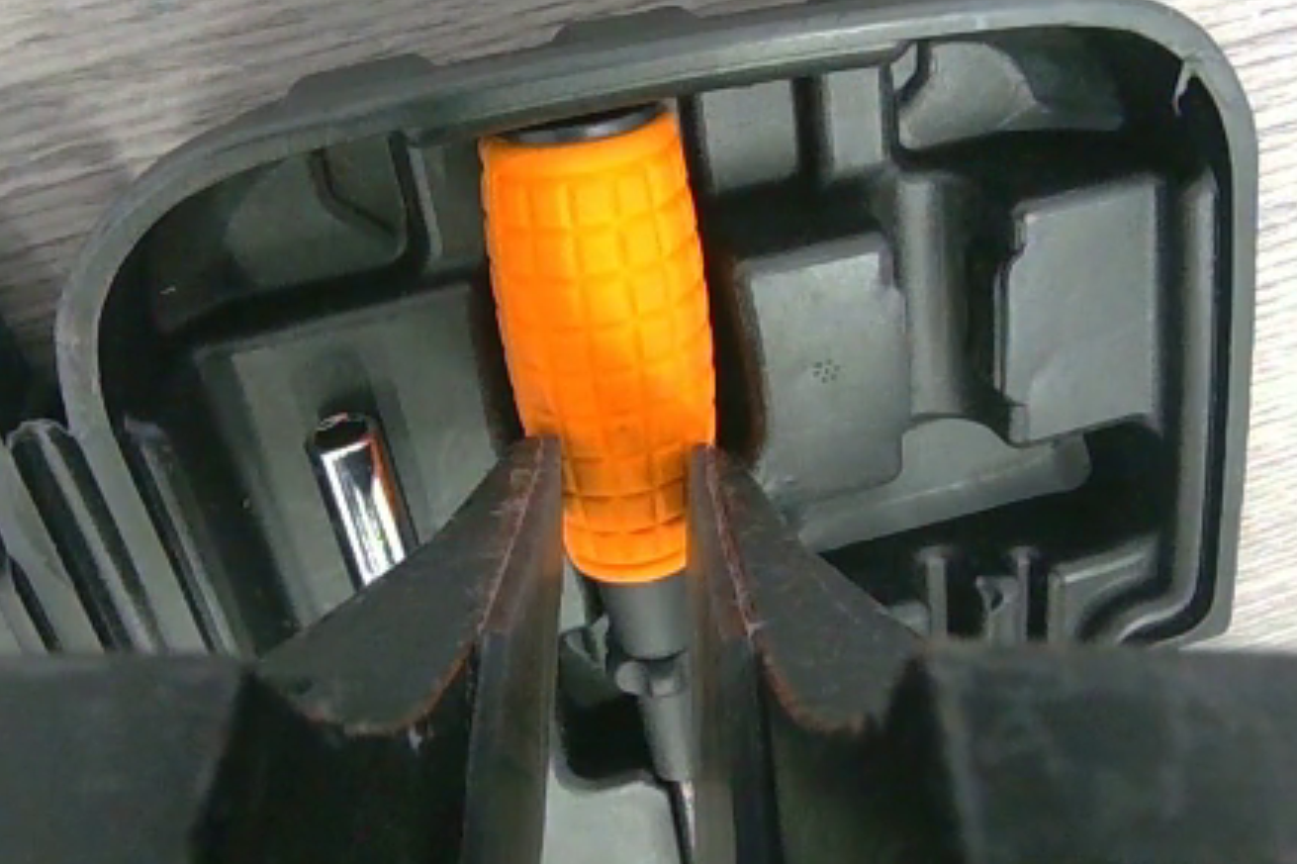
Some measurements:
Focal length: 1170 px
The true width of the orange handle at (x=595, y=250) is 2.5 centimetres.
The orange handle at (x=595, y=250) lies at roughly 13.3 centimetres from the camera.
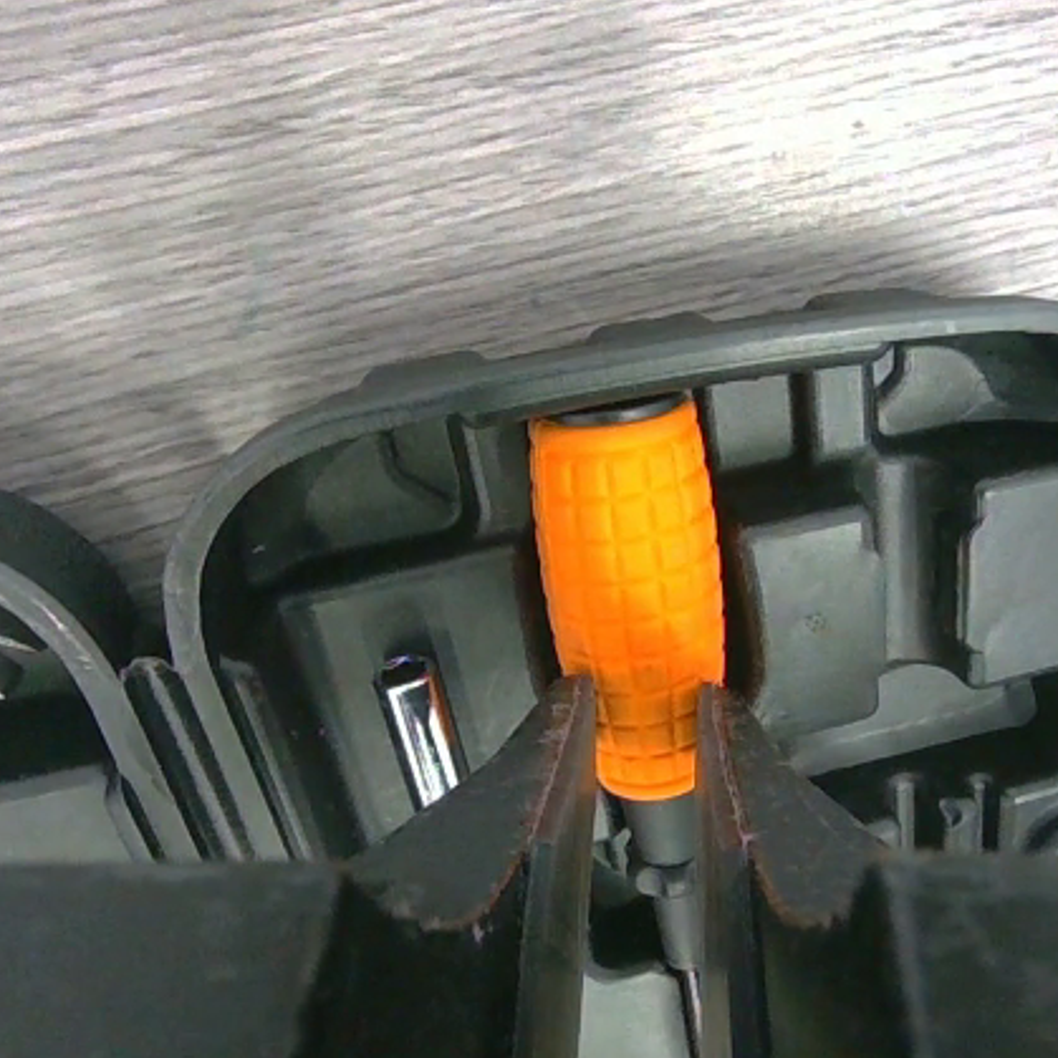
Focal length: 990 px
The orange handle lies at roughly 13.6 centimetres from the camera.
